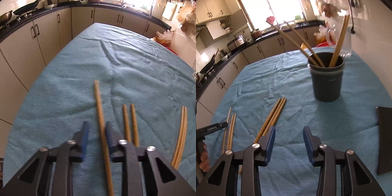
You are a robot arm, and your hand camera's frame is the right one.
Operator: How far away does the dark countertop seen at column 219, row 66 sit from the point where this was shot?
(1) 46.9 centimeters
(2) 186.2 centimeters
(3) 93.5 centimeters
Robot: 3
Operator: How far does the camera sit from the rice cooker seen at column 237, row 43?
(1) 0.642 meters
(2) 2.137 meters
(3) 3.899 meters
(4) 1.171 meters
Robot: 4
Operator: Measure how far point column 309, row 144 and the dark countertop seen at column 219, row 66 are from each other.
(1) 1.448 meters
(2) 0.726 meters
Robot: 1
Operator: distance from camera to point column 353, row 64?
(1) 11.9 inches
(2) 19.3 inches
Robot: 1
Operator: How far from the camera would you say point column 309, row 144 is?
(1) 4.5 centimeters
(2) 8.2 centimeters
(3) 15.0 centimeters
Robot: 2
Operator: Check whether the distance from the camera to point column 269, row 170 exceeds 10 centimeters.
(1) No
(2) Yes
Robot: 2
